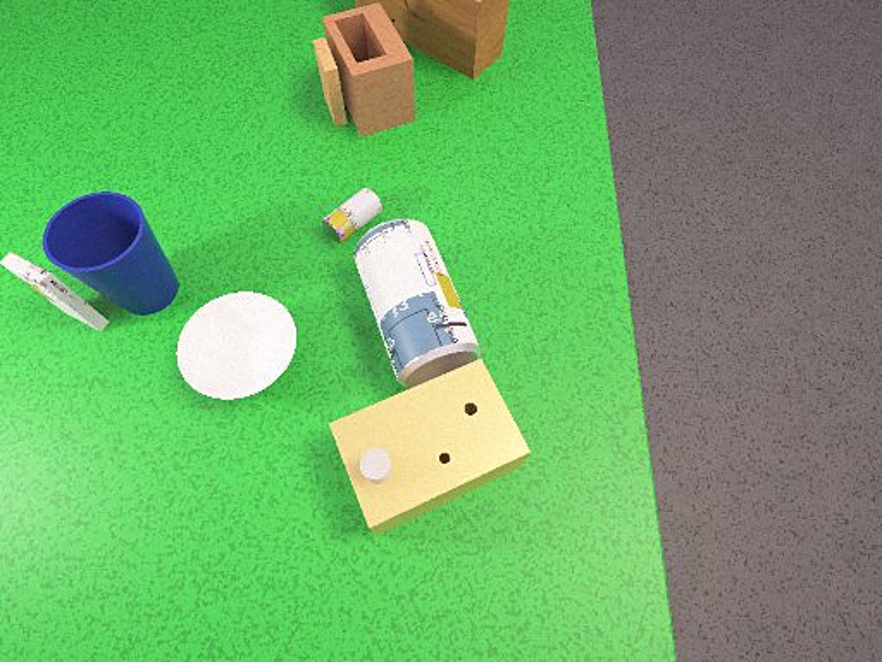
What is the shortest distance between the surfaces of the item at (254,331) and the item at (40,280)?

8.2 cm

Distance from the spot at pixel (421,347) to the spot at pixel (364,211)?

16.4 cm

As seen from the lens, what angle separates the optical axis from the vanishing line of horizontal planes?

64°

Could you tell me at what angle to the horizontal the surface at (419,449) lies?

0°

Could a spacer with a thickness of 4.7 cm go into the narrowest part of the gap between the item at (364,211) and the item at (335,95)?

yes

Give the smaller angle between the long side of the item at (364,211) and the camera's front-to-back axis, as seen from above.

42°

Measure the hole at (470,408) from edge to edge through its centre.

0.9 cm

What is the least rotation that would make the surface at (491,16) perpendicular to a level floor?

0°

